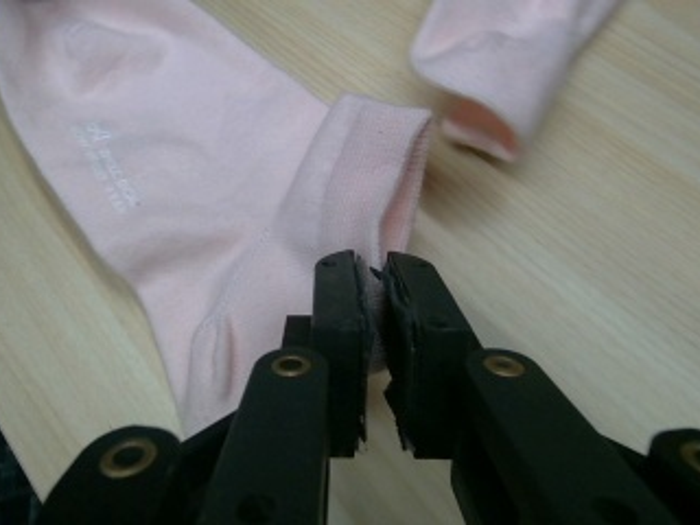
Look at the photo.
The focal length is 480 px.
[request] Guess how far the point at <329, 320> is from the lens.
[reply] 3.0 in
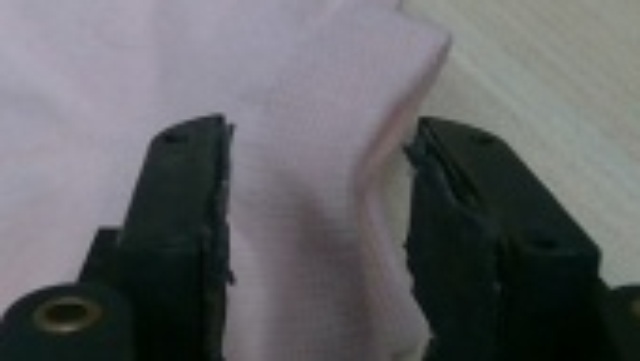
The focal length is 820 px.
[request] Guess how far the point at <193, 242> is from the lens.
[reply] 2.9 in
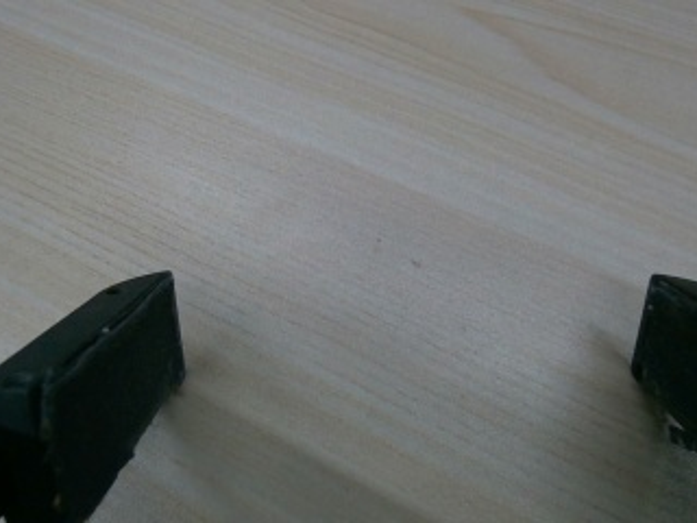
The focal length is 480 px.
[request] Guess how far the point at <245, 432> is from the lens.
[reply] 3.7 in
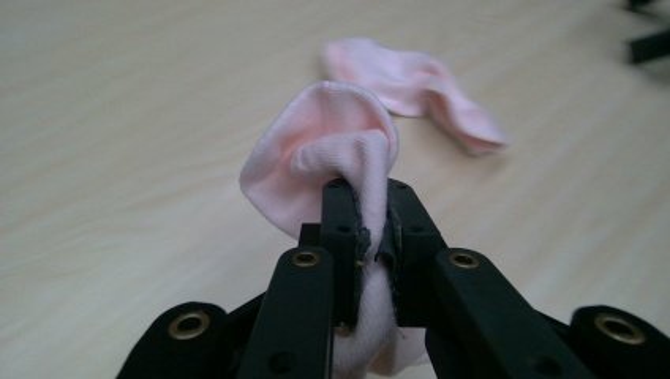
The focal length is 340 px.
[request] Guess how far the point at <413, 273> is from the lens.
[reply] 3.1 in
